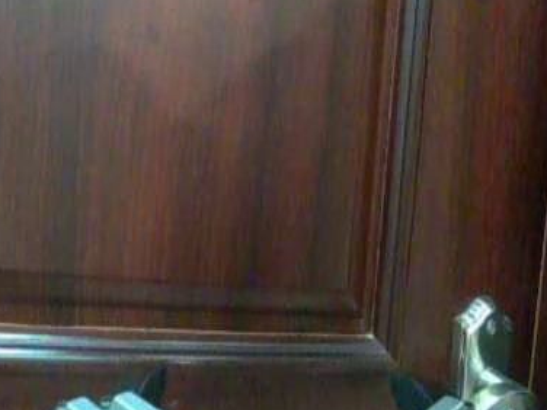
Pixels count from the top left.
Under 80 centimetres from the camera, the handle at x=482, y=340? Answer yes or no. Yes
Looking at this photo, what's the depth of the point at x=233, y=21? 31.0 centimetres
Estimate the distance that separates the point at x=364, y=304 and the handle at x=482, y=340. 9.3 centimetres
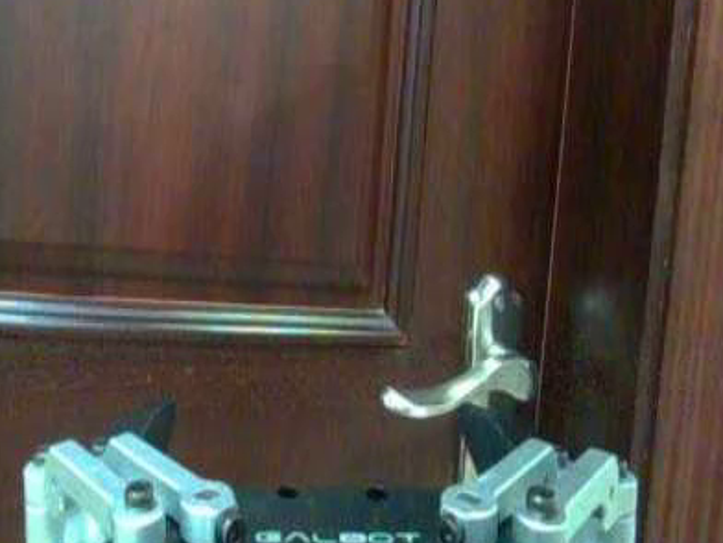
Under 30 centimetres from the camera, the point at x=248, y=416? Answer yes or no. No
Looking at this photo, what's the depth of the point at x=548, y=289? 48.8 centimetres
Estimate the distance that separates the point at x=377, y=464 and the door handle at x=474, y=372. 9.4 centimetres
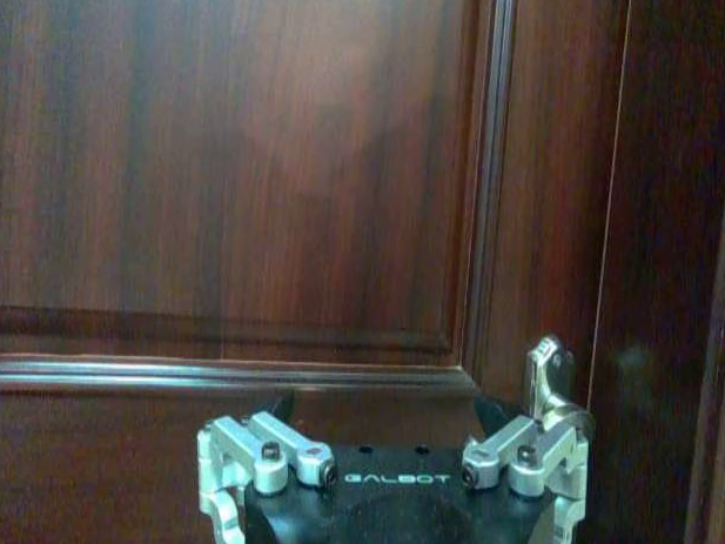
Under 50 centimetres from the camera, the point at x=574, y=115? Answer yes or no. Yes
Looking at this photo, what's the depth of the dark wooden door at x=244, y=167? 29.6 centimetres
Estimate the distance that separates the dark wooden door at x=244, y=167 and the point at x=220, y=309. 8.6 centimetres
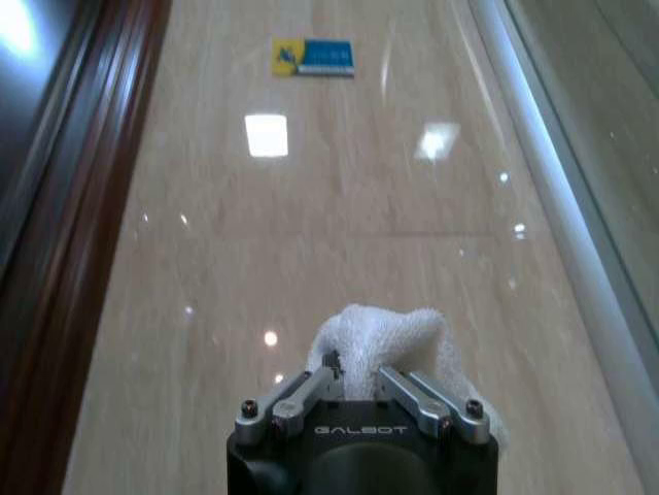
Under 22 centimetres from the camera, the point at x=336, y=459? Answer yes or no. Yes
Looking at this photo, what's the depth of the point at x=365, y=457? 11.3 centimetres
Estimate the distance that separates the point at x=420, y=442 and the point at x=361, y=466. 2.6 centimetres
